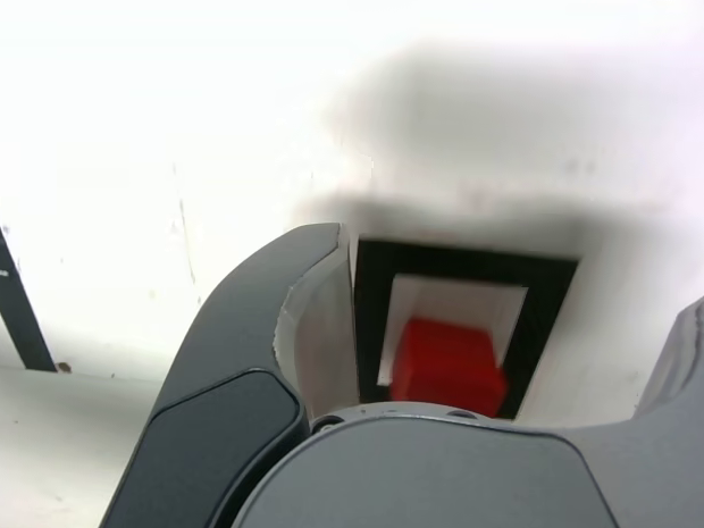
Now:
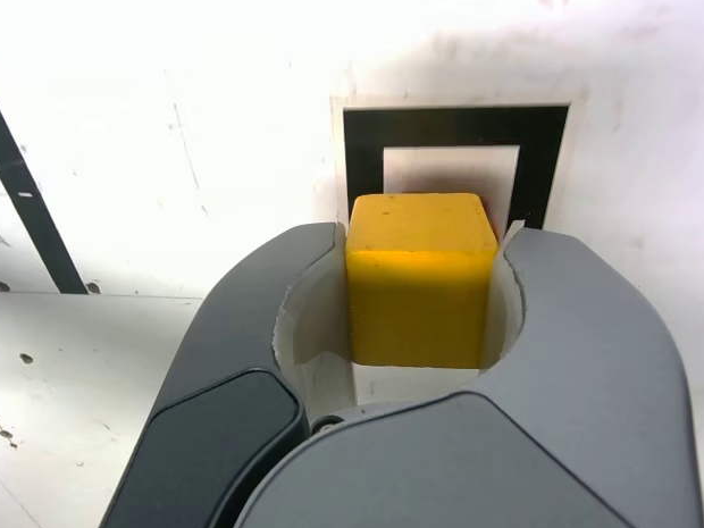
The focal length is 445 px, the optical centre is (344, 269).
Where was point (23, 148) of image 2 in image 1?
[5, 229]
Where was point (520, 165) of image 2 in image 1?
[526, 306]
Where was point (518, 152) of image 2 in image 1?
[525, 294]
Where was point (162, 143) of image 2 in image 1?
[163, 243]
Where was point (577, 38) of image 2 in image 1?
[596, 203]
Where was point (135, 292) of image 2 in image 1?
[111, 375]
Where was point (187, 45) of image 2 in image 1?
[204, 158]
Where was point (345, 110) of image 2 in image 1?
[361, 238]
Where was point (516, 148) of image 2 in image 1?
[524, 290]
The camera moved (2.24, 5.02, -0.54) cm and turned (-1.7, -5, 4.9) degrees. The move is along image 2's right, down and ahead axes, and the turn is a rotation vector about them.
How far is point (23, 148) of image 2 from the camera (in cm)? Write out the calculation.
Match in image 1: (5, 229)
Lens distortion: small
Without the rotation = (5, 229) rotated by (1.7, 5, -4.9) degrees = (60, 244)
Shift in y = 244 − 148 = 96 px
Pixels from centre = 244 − 269 = -25 px
Depth = (focal length × move down − pixels from centre × move ahead) ÷ shift = (445 × 5.02 − (-25) × (-0.54)) ÷ 96 = (2233.9 − 13.5) ÷ 96 = 2220.4 ÷ 96 = 23.1 cm
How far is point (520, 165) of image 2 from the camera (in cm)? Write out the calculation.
Match in image 1: (526, 306)
Lens distortion: small
Without the rotation = (526, 306) rotated by (1.7, 5, -4.9) degrees = (575, 276)
Shift in y = 276 − 165 = 111 px
Pixels from centre = 276 − 269 = 7 px
Depth = (focal length × move down − pixels from centre × move ahead) ÷ shift = (445 × 5.02 − 7 × (-0.54)) ÷ 111 = (2233.9 − (-3.78)) ÷ 111 = 2237.68 ÷ 111 = 20.2 cm
